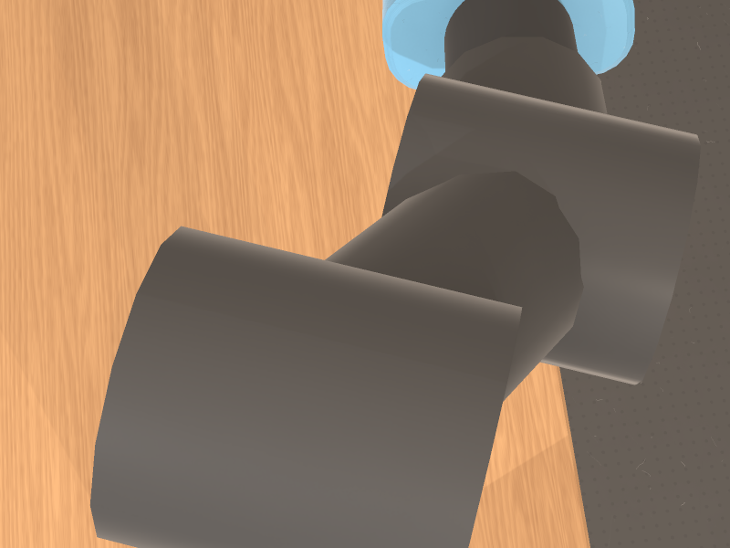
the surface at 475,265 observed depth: 408 mm
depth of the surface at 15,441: 793 mm
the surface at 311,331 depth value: 353 mm
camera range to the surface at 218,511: 353 mm
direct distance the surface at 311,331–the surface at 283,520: 45 mm
